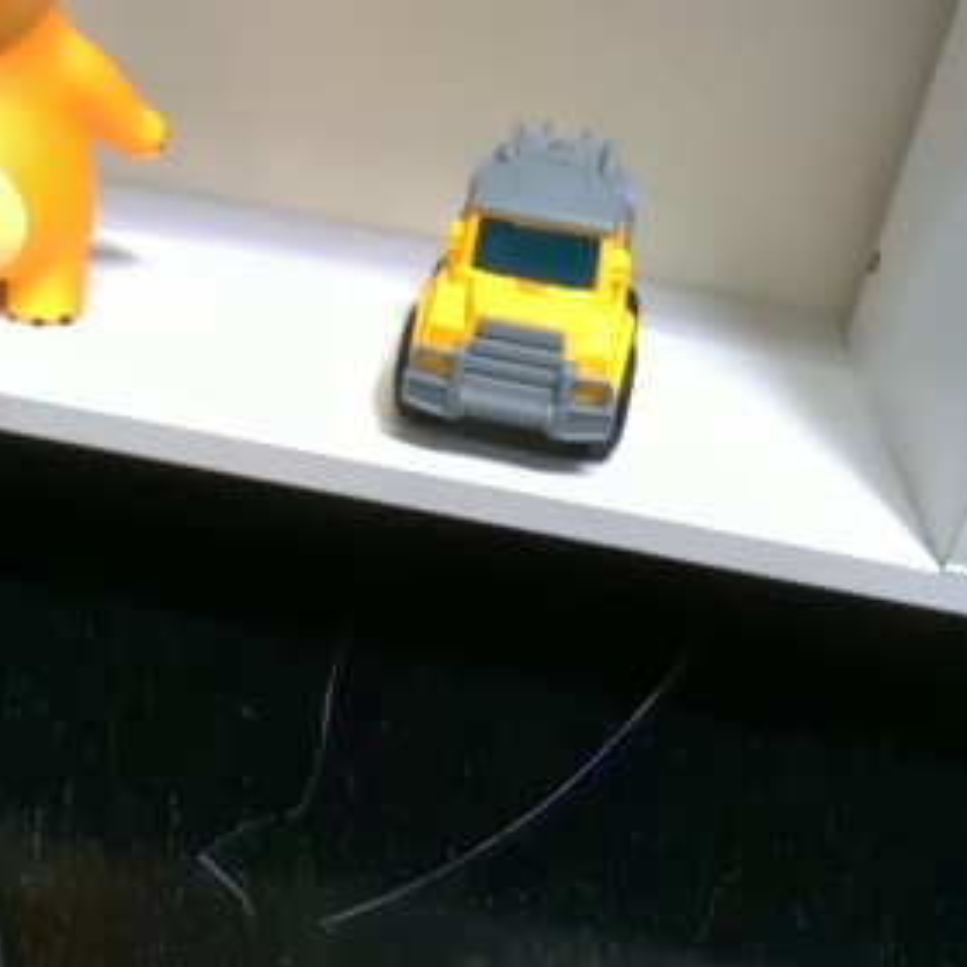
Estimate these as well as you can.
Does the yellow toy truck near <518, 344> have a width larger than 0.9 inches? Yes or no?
Yes.

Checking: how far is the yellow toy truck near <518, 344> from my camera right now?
The yellow toy truck near <518, 344> sits about 0.283 meters away.

